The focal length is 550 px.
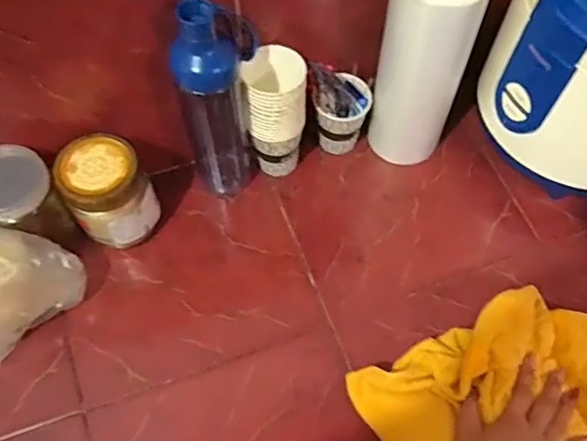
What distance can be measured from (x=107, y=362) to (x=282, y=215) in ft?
0.932

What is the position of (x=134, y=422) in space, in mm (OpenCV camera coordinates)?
(-179, 229, 610)

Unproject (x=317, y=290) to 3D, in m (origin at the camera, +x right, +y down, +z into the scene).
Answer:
(0.030, 0.090, 0.683)

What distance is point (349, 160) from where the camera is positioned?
78.4cm

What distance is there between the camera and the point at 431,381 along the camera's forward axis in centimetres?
60.1

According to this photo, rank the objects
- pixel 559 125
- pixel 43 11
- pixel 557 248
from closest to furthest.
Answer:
pixel 43 11
pixel 559 125
pixel 557 248

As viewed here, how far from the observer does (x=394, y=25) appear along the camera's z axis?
0.627 metres

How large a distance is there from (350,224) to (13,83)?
41.4 centimetres

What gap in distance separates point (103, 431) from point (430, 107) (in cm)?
53.3

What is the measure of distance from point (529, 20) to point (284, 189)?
1.150ft

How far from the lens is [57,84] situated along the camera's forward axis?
2.014 feet

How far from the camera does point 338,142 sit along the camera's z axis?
769mm

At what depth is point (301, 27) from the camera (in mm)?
672

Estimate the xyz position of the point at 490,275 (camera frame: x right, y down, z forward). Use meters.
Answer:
(0.250, 0.071, 0.687)

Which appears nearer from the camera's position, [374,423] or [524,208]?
[374,423]

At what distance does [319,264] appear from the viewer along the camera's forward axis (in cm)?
69.9

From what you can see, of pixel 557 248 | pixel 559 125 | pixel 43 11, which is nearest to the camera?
pixel 43 11

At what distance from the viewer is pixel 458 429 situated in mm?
578

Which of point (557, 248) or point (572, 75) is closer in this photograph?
point (572, 75)

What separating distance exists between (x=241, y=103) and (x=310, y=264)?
0.694ft

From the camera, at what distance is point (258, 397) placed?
0.620m

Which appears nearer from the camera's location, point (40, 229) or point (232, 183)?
point (40, 229)

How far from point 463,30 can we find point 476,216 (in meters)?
0.249
